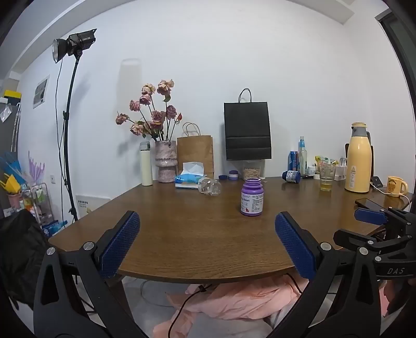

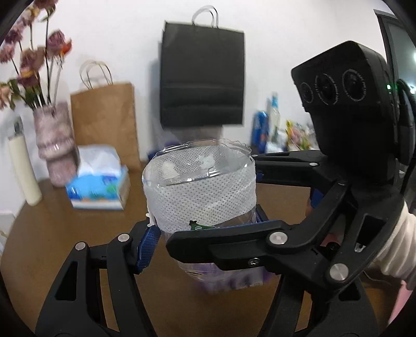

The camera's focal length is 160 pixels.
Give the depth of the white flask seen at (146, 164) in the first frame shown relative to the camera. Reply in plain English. Close to 81.2 centimetres.
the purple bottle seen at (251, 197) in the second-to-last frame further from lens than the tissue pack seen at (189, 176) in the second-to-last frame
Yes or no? no
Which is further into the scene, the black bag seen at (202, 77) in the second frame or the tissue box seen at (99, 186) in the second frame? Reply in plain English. My answer is the black bag.
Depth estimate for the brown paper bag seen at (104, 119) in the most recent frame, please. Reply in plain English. About 37.7 centimetres from the camera.
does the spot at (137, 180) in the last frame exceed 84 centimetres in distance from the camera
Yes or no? no
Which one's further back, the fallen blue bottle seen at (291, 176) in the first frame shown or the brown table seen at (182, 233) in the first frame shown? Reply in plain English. The fallen blue bottle is further.
